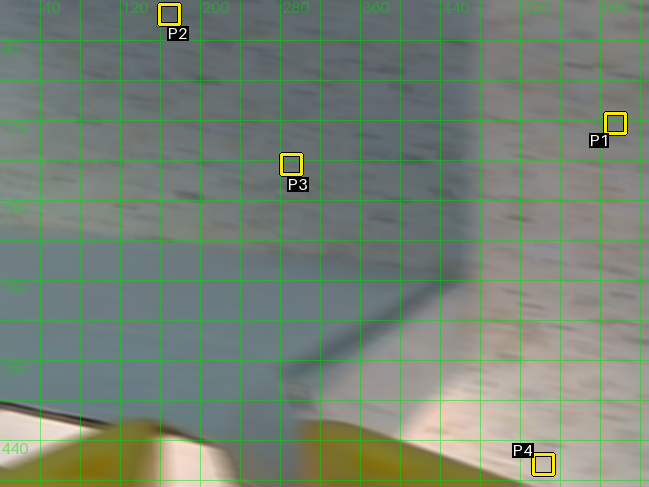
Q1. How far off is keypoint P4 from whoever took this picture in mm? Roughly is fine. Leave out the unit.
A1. 231

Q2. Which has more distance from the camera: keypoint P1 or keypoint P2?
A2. keypoint P2

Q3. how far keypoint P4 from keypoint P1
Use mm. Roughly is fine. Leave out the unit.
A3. 88

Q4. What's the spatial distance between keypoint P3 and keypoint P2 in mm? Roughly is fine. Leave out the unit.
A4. 66

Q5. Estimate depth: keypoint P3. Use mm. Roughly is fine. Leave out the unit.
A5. 254

